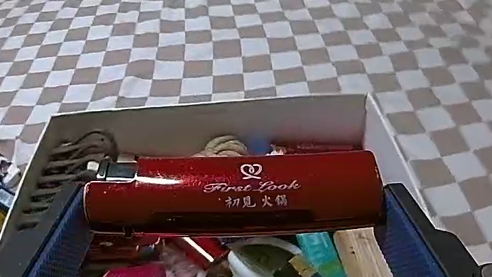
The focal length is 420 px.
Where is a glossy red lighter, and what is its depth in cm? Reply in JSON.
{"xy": [333, 190], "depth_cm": 10.8}
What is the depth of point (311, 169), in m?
0.112
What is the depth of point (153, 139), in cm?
33.7
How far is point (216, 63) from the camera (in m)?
0.567
